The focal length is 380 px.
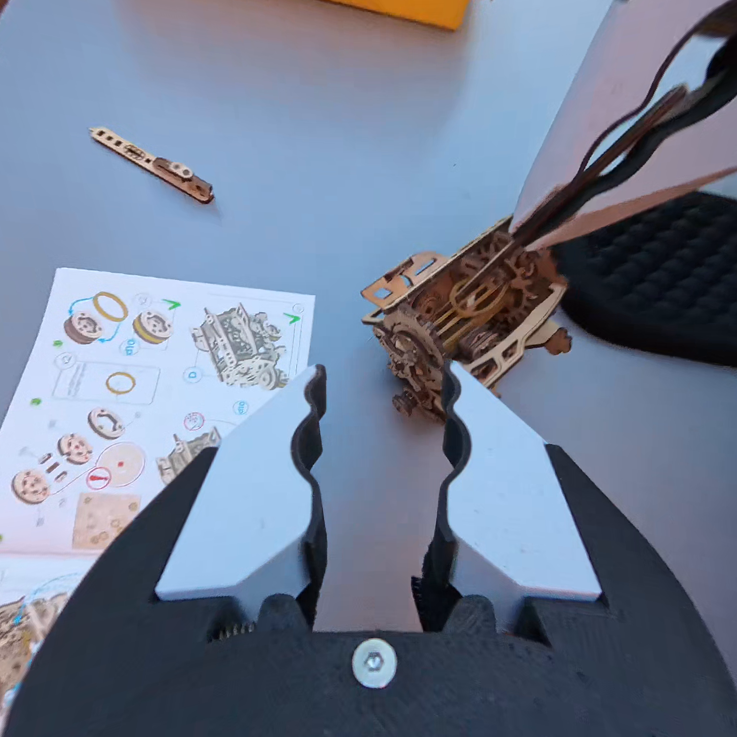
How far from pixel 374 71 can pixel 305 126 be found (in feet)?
0.248

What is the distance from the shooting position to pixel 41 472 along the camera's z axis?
0.610ft

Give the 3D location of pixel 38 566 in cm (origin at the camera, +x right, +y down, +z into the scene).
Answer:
(-15.0, 9.2, 17.4)

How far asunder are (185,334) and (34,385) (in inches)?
2.99

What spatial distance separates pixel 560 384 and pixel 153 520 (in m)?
0.226

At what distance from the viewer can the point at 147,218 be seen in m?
0.242

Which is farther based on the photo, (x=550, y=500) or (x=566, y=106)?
(x=566, y=106)

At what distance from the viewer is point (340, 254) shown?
24.7 cm

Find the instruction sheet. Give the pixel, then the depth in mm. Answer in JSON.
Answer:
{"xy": [145, 388], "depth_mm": 206}

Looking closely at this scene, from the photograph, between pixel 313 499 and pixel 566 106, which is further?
pixel 566 106

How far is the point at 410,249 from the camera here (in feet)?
0.831

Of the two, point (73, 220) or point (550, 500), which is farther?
point (73, 220)

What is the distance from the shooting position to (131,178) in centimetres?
25.0

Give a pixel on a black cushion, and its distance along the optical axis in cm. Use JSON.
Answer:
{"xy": [696, 286], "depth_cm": 24.0}

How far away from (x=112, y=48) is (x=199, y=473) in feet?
1.095

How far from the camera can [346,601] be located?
18.1cm

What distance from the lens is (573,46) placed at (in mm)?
334

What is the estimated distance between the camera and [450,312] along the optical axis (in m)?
0.169

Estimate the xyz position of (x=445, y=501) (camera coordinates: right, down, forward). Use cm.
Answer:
(1.6, 2.8, 7.6)
